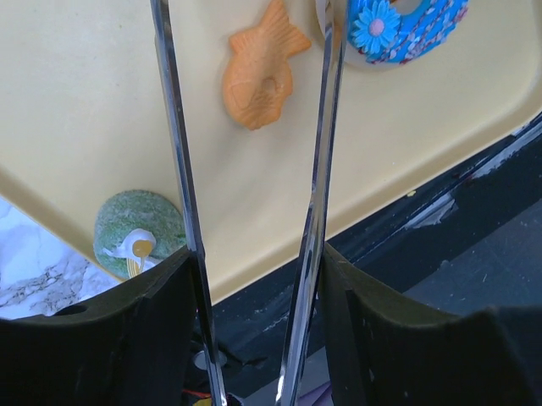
Looking from the camera, on which side of the blue-iced sprinkled doughnut would you fail to find the orange biscuit, right or left?
Right.
If someone pokes the left side of the orange biscuit from the camera's perspective, does it slide farther or closer with respect to the blue-iced sprinkled doughnut?
Closer.
